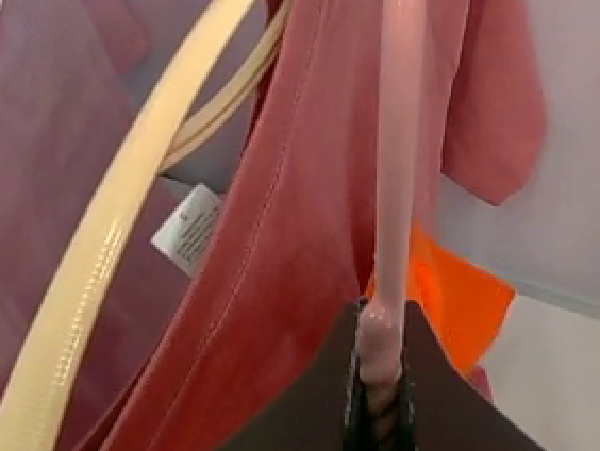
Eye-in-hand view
The dusty-red shirt at column 322, row 190 is how far from the spot at pixel column 569, row 205? -> approximately 32.3 cm
Who is nearer to the camera, the spot at pixel column 537, row 88 or the dusty-red shirt at column 322, row 190? -> the dusty-red shirt at column 322, row 190
Farther one, the spot at pixel column 309, row 228 or the spot at pixel column 194, row 13? -> the spot at pixel column 194, row 13
Checking: how far is the spot at pixel column 211, row 111 from my camera right now? -> approximately 24.7 cm
Tell me: the spot at pixel column 356, row 75 or the spot at pixel column 115, row 28, which is nearer the camera? -> the spot at pixel column 356, row 75
depth from camera for the spot at pixel column 569, row 205 -> approximately 57.9 cm
Please estimate how far the spot at pixel column 356, row 75 lies from the spot at pixel column 211, row 111. -> approximately 8.8 cm
